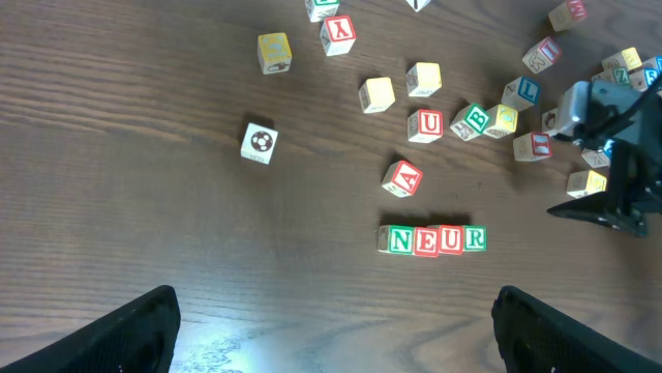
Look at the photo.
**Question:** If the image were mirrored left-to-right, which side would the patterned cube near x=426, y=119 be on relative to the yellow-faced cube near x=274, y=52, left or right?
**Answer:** left

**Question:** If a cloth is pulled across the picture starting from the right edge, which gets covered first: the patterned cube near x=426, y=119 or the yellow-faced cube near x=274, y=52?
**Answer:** the patterned cube

